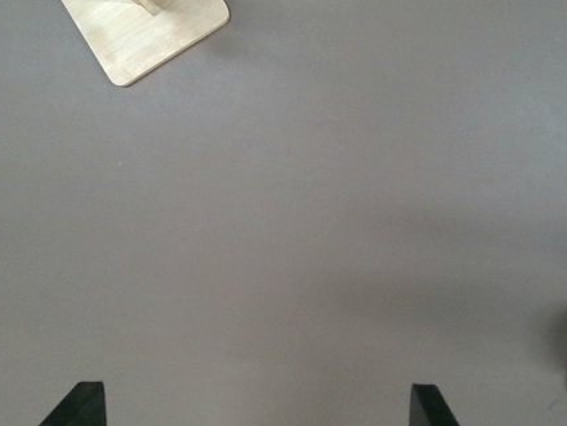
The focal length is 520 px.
How far is the spot at (12, 289) from where the picture was taken (m)? Just the number. 0.662
the depth at the spot at (20, 78) (m)? Just the number. 0.623
What is the direct line distance between the spot at (134, 138) and the spot at (12, 289) (m)? Just the number. 0.253
how far is it the spot at (20, 78) to the spot at (303, 28)
Report lengths in m. Just the number. 0.344
How far away from the viewer does the spot at (546, 199) sit (m)? Just the number. 0.620
Please tell me the depth of the spot at (134, 138) as seen from the camera. Report lengths in m. Just the number. 0.628
Quick check: how far is the spot at (392, 91) from the spot at (546, 199) (m)? Just the number. 0.228
Along the viewing direction, how far away is the spot at (303, 28) (m)? Just the number. 0.602
